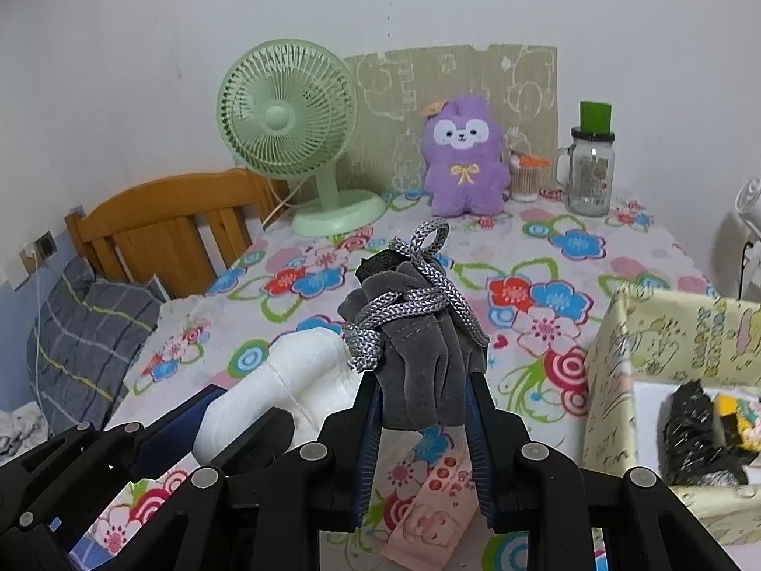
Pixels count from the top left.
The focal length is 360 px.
3D dist the green desk fan located at (291, 126) to the pink printed packet located at (430, 529):
0.482 m
the purple plush toy width estimate:
0.127 m
the green desk fan compared to the pink printed packet, nearer:
The pink printed packet
the pale yellow cartoon-print paper box located at (716, 337)–the green lid located at (596, 117) distance:
0.397 m
